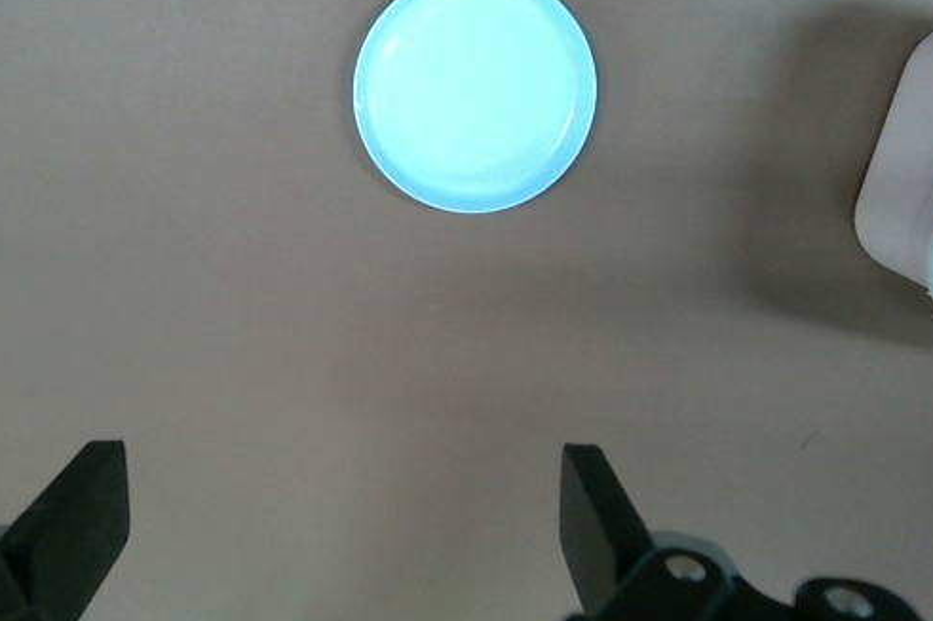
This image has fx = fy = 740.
Aligning the TCP with the light blue plate @ [474, 75] requires a shift to the right.
The gripper's remaining advance to be level with the light blue plate @ [474, 75] is 42.2 cm.
